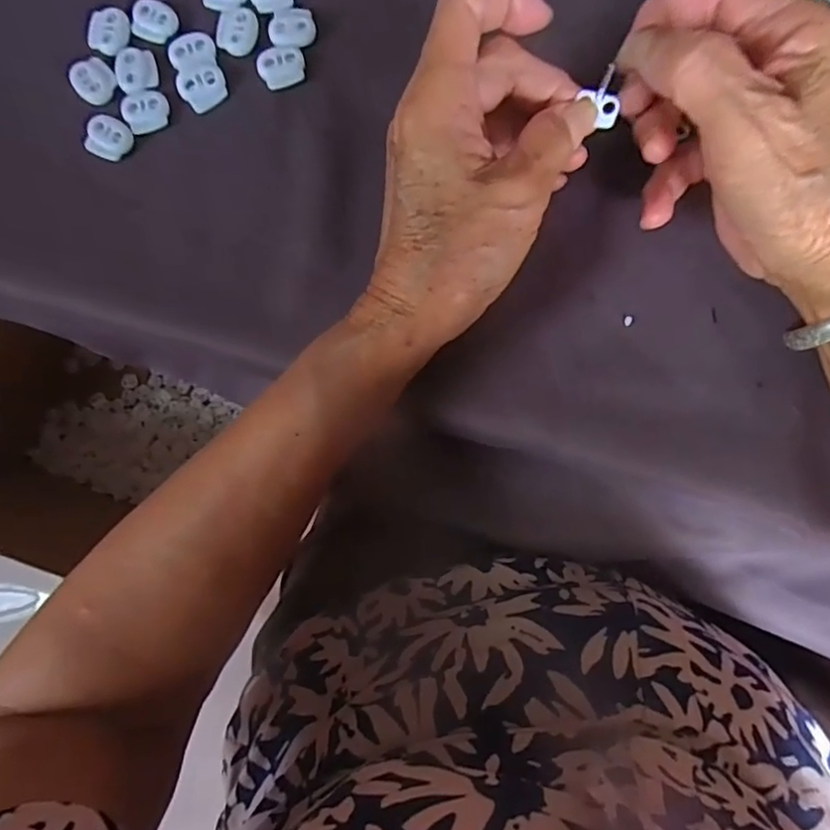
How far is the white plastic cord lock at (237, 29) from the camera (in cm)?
29.5
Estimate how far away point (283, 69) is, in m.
0.290
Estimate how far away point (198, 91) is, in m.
0.292
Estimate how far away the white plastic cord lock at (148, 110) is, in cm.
29.7
